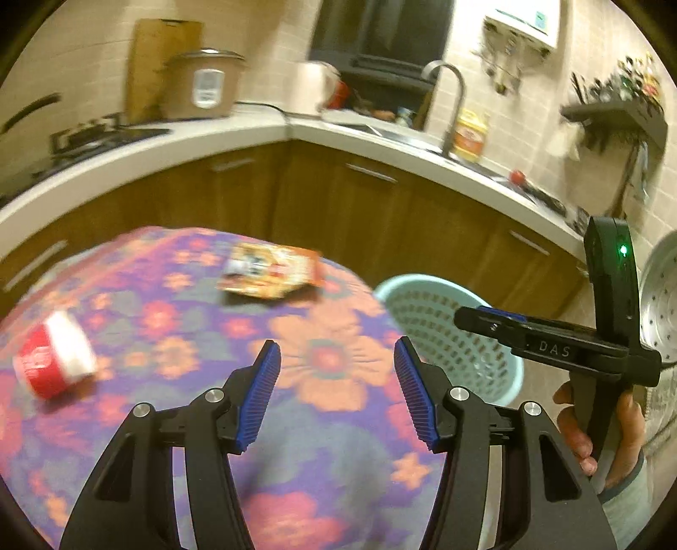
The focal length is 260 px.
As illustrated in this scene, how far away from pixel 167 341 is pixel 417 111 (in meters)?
1.280

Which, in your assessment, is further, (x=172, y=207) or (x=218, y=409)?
(x=172, y=207)

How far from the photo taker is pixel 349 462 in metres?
0.154

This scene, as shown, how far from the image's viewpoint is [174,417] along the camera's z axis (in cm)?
6.4

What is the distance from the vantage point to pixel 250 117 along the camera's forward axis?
662 millimetres

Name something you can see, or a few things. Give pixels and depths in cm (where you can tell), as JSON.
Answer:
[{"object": "perforated metal pot", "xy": [660, 305]}, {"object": "orange snack wrapper", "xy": [270, 271], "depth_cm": 27.3}, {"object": "rice cooker", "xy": [202, 84], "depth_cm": 51.0}, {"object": "flowered tablecloth", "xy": [202, 334], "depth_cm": 21.0}, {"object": "white counter", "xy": [169, 147], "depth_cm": 35.4}]

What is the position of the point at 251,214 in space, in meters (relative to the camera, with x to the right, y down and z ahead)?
(-0.254, -0.192, 0.719)

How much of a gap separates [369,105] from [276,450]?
54.21 inches

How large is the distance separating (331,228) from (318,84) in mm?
554

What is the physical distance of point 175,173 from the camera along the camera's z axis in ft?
1.335

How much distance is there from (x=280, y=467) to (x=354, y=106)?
4.589ft

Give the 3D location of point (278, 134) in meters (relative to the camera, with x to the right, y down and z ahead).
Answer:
(-0.167, -0.403, 0.628)

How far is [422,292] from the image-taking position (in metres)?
0.457

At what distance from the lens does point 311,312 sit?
0.257 meters

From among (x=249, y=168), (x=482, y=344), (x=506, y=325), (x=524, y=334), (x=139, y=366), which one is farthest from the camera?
(x=249, y=168)

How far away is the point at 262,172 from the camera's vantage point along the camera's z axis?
66.4cm

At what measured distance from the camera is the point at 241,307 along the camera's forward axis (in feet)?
0.796
